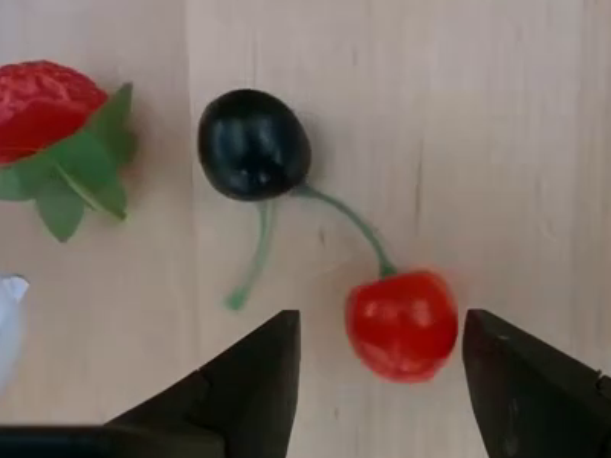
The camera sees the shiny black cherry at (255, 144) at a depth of 10.2 centimetres.
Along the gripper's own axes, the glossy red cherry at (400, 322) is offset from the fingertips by 0.2 centimetres to the right, 0.6 centimetres up and 0.7 centimetres back.
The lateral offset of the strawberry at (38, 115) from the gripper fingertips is 7.4 centimetres to the left.
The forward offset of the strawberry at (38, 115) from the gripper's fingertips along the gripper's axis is 1.1 centimetres.
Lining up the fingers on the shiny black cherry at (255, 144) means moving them 2.8 centimetres to the left and 4.1 centimetres up.
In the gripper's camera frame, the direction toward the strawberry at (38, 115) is up.
